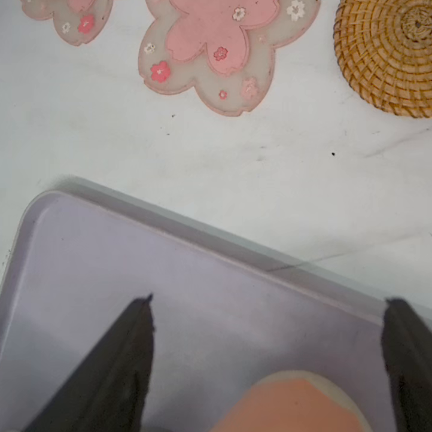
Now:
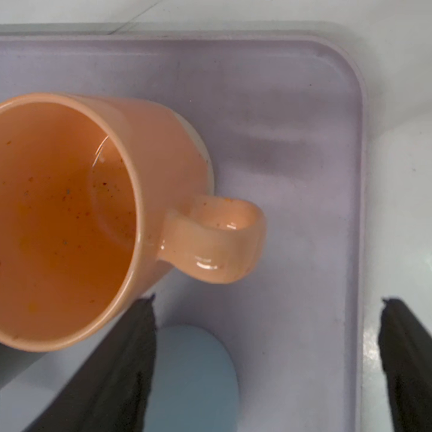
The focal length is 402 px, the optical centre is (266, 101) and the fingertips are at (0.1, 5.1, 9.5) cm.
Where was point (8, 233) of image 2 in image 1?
out of view
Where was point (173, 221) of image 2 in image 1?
out of view
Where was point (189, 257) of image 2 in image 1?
out of view
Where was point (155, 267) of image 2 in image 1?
out of view
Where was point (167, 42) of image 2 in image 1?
[347, 305]
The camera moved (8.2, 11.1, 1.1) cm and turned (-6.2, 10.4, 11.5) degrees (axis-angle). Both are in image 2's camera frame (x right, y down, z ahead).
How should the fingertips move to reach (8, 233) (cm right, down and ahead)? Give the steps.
In image 1: out of view, so can't triangulate
Depth by eye ~ 17.9 cm
Right of the camera ~ -11.5 cm
Down from the camera ~ 5.5 cm
Offset = (right, down, depth) - fingertips = (-11.5, 5.5, 17.9) - (0.1, 5.1, 9.5) = (-11.6, 0.4, 8.4) cm
Between the fingers? no
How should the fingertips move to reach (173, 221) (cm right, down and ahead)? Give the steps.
In image 1: out of view, so can't triangulate
Depth by eye ~ 14.9 cm
Right of the camera ~ -3.5 cm
Down from the camera ~ 4.2 cm
Offset = (right, down, depth) - fingertips = (-3.5, 4.2, 14.9) - (0.1, 5.1, 9.5) = (-3.6, -0.9, 5.4) cm
Between the fingers? no
